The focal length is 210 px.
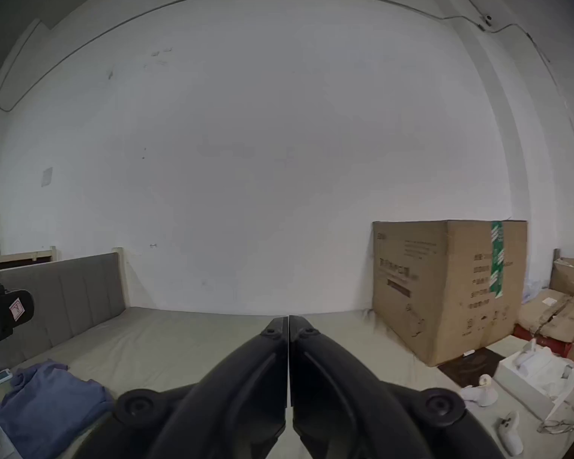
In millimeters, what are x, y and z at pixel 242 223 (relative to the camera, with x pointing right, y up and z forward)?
(-236, 31, 1110)

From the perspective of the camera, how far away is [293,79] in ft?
3.621

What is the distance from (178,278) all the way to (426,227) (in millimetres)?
1233

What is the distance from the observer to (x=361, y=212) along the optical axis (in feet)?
3.663

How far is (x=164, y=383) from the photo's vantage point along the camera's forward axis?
18.74 inches

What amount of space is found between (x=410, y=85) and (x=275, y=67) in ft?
3.058

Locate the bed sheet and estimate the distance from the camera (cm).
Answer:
(175, 337), 78.8 cm

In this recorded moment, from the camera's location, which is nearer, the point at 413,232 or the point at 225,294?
the point at 413,232

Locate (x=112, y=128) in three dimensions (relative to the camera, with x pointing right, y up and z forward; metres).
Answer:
(-1.260, 0.731, 1.090)

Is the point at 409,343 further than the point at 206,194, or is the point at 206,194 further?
the point at 206,194

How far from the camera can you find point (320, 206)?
3.654 feet

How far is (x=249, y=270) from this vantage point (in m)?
1.112

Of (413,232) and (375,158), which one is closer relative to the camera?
(413,232)

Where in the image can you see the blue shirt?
(43,407)

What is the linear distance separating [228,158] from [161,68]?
0.990 m

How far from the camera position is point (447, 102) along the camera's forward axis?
1099 mm

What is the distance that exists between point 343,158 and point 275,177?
38.8cm

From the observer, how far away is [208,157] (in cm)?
110.4

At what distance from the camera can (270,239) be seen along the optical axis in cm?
111.2
